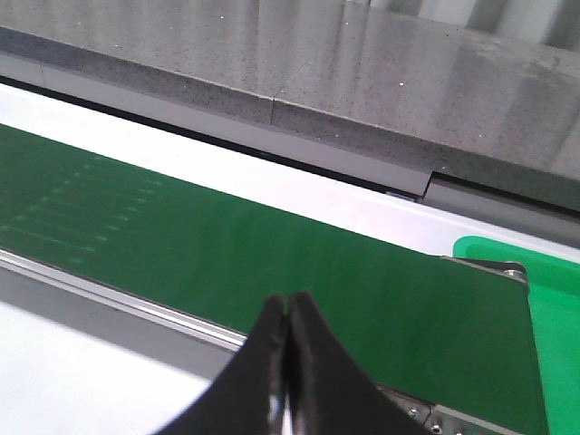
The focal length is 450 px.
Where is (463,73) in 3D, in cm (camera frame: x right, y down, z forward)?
(29.6, -22.4, 75.5)

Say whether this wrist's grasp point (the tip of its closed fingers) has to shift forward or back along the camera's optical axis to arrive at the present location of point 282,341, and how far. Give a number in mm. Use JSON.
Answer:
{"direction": "back", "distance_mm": 28}

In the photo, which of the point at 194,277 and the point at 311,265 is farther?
the point at 311,265

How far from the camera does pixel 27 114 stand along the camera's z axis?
2.082 feet

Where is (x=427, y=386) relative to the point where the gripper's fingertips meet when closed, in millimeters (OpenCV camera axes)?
(93, 90, 190)

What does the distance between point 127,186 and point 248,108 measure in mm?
214

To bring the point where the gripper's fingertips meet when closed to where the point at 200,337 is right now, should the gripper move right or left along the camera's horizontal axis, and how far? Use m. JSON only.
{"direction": "left", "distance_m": 0.067}

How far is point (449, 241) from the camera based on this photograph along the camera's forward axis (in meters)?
0.545

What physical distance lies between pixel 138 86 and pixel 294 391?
1.992 ft

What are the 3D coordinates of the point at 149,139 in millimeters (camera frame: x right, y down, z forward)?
(-193, -96, 631)

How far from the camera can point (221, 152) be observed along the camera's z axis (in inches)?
24.76

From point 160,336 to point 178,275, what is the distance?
70mm

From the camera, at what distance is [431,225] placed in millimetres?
567

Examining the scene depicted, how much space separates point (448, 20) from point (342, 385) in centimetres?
110.6

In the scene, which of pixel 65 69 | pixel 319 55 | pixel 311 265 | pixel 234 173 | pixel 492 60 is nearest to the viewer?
pixel 311 265

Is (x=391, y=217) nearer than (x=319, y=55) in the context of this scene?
Yes

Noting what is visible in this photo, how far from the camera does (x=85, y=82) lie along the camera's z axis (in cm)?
65.0

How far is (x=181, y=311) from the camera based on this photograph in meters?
0.329

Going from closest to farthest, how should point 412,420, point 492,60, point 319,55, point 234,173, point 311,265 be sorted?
point 412,420 < point 311,265 < point 234,173 < point 319,55 < point 492,60

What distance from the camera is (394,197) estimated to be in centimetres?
60.4

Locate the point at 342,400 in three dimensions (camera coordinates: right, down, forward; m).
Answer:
(0.008, 0.029, 0.067)

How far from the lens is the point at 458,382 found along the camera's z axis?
1.022 ft

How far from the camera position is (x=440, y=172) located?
0.559 metres

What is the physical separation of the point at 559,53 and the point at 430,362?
90.9cm

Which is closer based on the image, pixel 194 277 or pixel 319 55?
pixel 194 277

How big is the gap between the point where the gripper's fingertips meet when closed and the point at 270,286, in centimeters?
24.5

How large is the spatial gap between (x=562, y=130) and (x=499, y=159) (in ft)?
0.550
